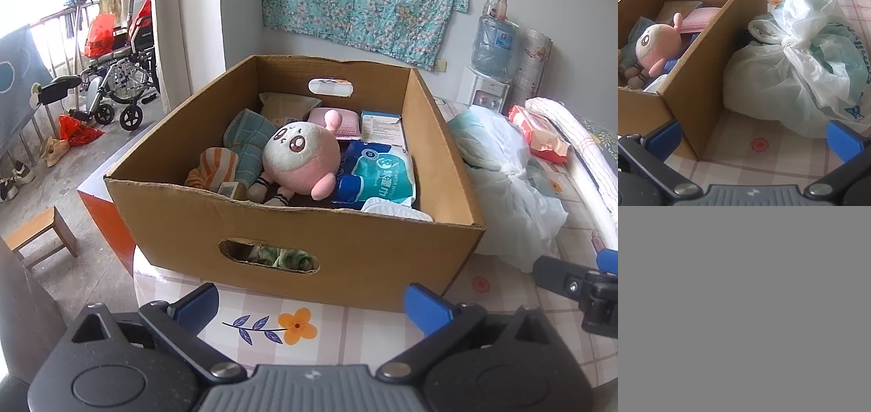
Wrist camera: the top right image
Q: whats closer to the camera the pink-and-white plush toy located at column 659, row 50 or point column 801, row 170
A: point column 801, row 170
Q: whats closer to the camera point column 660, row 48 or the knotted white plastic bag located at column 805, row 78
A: knotted white plastic bag located at column 805, row 78
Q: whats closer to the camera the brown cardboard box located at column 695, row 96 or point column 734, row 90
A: brown cardboard box located at column 695, row 96
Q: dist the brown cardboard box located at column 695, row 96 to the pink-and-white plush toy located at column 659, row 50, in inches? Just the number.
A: 6.4
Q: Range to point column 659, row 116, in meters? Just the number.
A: 0.209
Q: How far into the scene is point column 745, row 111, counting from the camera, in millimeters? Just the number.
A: 282
